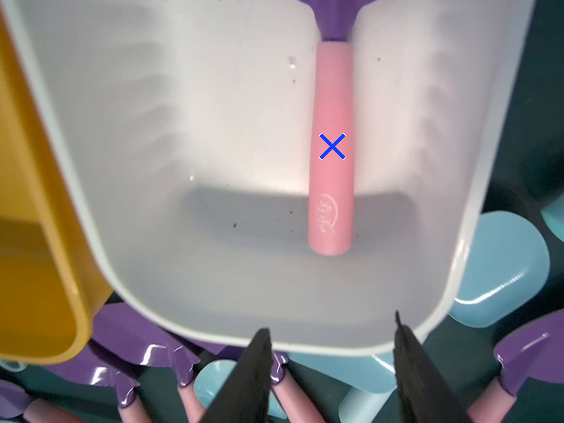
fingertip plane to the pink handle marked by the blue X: 8 cm
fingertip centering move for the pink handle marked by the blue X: right: 0 cm, up: 3 cm
